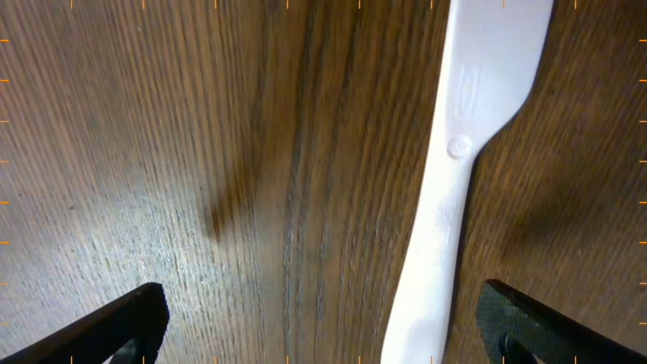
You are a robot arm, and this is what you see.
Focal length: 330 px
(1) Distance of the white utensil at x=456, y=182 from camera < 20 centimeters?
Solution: Yes
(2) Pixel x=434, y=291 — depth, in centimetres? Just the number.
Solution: 10.8
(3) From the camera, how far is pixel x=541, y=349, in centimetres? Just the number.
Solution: 6.9
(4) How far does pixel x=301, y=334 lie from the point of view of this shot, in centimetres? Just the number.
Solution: 12.5
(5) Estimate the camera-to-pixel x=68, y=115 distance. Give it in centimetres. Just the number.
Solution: 9.1
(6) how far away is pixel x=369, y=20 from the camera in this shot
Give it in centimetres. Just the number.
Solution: 7.6
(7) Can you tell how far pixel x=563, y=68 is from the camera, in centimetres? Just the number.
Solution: 7.9
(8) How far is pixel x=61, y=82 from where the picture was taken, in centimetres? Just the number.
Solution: 8.7
